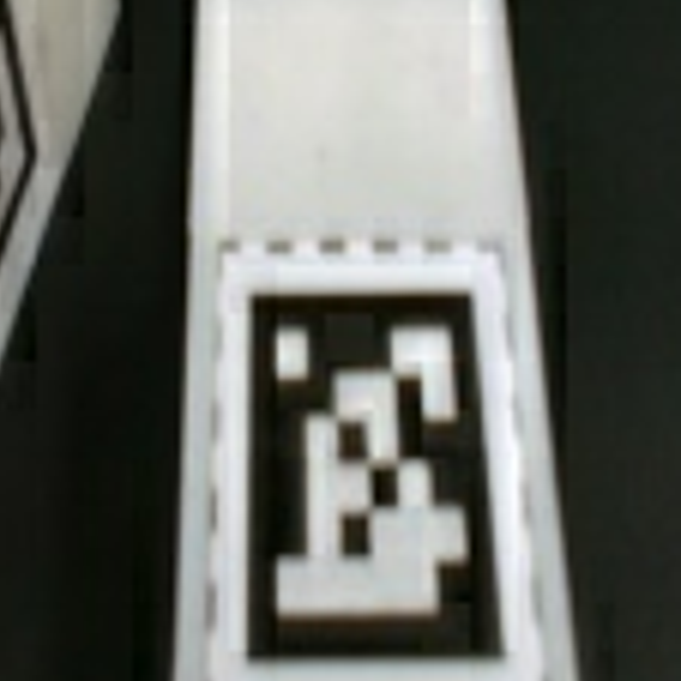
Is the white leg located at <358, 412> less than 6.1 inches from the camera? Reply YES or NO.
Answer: YES
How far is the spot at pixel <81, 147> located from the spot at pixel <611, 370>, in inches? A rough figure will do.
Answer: 3 inches
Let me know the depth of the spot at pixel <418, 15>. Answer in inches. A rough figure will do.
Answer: 4 inches
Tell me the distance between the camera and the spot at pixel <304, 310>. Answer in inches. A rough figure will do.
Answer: 3 inches
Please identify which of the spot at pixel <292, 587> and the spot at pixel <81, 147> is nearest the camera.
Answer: the spot at pixel <292, 587>
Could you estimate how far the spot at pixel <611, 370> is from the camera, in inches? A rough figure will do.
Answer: 5 inches
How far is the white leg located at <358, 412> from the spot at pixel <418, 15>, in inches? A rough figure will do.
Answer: 1 inch
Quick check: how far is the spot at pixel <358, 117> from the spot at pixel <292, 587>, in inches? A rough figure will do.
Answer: 1 inch
